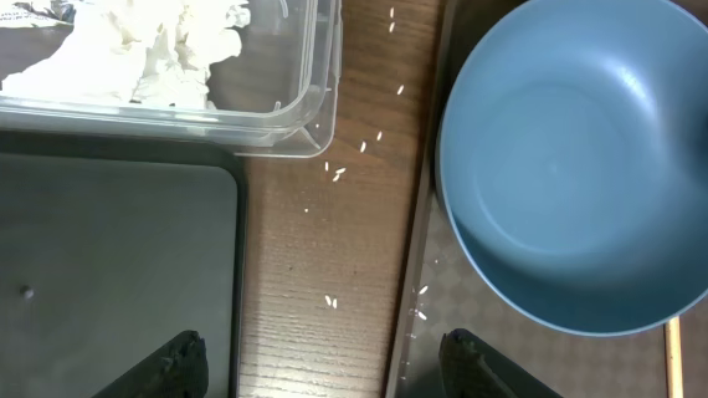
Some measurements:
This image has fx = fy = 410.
1. To reach the black tray at pixel (90, 225), which way would the brown tray at pixel (604, 371) need to slide across the image, right or left?
left
2. With respect to the picture, does the black tray at pixel (90, 225) head down or up to reach the brown tray at pixel (604, 371)?
down
